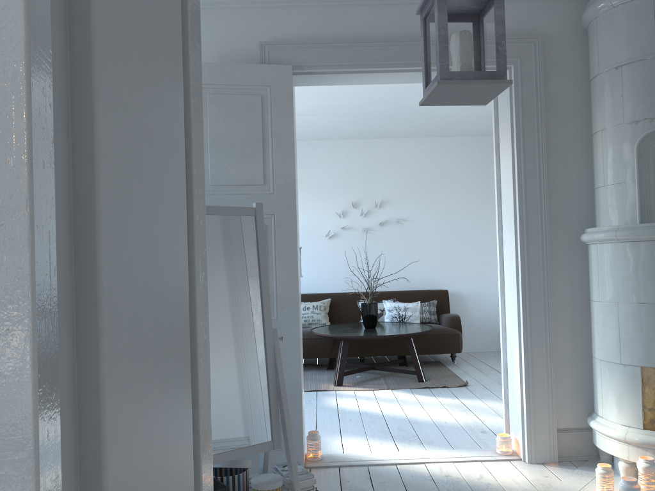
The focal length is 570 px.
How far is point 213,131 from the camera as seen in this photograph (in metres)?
3.18

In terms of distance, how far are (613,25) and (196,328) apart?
125 inches

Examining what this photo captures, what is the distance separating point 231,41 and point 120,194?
3280mm

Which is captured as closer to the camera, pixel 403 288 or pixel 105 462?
pixel 105 462

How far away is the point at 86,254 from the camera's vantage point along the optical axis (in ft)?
1.03

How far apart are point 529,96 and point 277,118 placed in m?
1.48

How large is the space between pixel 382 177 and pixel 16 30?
7.22 metres

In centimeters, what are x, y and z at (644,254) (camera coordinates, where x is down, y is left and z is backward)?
(-1, -158, -282)

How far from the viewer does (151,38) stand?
1.40ft

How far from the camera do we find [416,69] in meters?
3.35

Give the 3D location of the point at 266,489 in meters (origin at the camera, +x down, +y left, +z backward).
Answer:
(1.00, 0.26, -2.43)

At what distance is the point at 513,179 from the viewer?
11.0ft

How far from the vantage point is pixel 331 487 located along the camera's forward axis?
3030mm

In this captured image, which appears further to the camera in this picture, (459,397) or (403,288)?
(403,288)

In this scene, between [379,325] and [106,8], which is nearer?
[106,8]

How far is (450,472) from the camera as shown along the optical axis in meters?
3.19

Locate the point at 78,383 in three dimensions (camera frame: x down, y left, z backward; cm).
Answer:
(7, 14, -31)

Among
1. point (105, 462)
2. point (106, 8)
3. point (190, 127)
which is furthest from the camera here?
point (190, 127)

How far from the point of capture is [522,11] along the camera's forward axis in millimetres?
3388

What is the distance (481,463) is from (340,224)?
439 centimetres

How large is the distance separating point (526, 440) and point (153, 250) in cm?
333

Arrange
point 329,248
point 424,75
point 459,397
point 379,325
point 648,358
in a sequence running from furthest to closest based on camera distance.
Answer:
point 329,248, point 379,325, point 459,397, point 648,358, point 424,75

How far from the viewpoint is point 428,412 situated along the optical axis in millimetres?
4475
